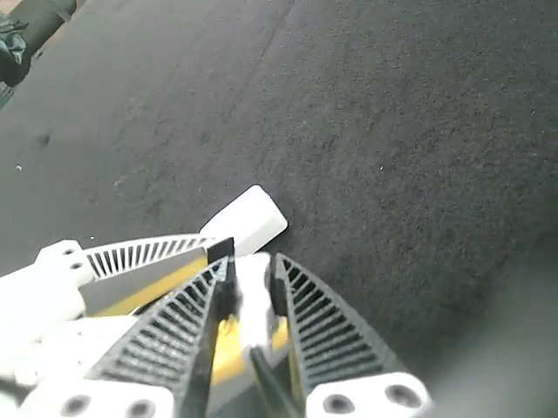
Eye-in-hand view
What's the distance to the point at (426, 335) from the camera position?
The range from the camera to the point at (426, 335) is 173 mm.

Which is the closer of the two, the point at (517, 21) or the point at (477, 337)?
Of the point at (517, 21) and the point at (477, 337), the one in front from the camera's view is the point at (477, 337).

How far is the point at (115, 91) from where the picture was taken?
From where the picture was taken, the point at (115, 91) is about 383 mm away.

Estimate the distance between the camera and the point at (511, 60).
From where the picture was taken, the point at (511, 60) is about 204 mm away.

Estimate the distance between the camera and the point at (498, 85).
The point at (498, 85) lies at roughly 202 mm from the camera.

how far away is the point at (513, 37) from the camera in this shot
The photo places the point at (513, 37) at a depth of 208 mm.

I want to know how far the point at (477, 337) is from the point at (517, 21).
The segment joining the point at (477, 337) and the point at (517, 21) has a length of 166 mm.

